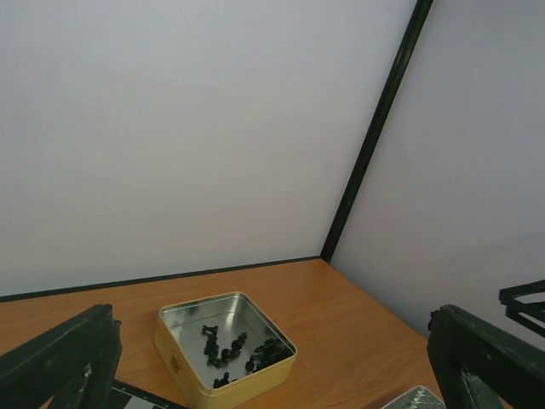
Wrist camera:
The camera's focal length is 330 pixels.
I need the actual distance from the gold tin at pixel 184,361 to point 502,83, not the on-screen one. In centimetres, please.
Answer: Around 86.5 cm
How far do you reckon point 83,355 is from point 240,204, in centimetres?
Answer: Around 74.2 cm
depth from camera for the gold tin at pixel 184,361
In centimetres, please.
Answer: Around 47.8 cm
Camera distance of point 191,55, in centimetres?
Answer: Around 59.4 cm
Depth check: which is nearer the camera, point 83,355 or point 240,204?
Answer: Point 83,355
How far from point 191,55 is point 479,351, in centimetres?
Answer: Around 63.0 cm
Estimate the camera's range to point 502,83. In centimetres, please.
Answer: Around 74.6 cm
